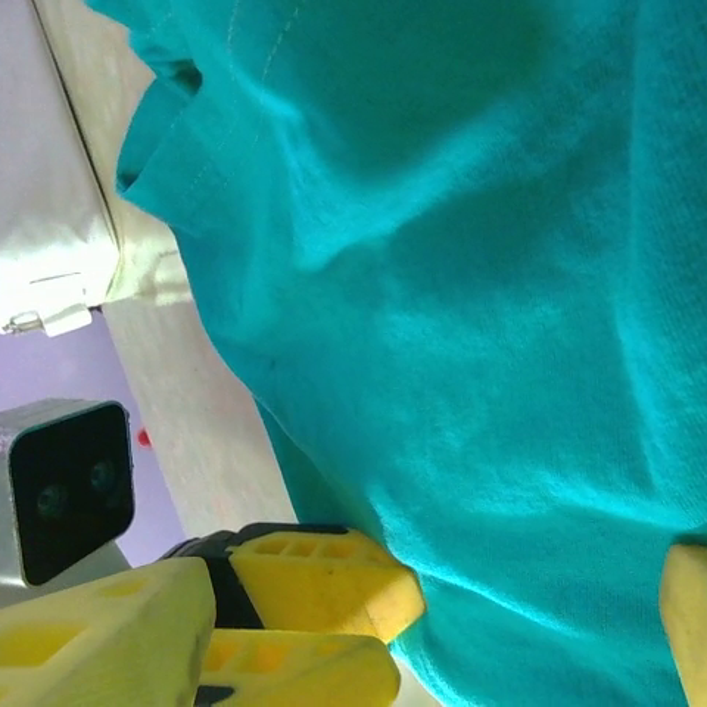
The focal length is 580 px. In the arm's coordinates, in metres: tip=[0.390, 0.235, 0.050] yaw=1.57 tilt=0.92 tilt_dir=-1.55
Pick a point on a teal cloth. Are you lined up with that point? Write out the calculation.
Teal cloth: pixel (538, 264)
Where the gripper would land if lowered vertically: (552, 508)
Error right in the picture ≈ -0.007 m
Error up in the picture ≈ 0.046 m
Picture right, in the arm's axes = (cos(yaw), sin(yaw)) = (cos(1.57), sin(1.57)) = (0.001, 1.000)
Picture up, in the arm's axes = (-sin(yaw), cos(yaw)) = (-1.000, 0.001)
Move = error right × picture right + error up × picture up = -0.007 × (0.001, 1.000) + 0.046 × (-1.000, 0.001) = (-0.046, -0.007) m
Goal = tip + move = (0.390, 0.235) + (-0.046, -0.007) = (0.344, 0.228) m
Length of the move = √((-0.046)² + (-0.007)²) = 0.047 m
Lined up (within 0.02 m)? 0.047 ≥ 0.02, so no
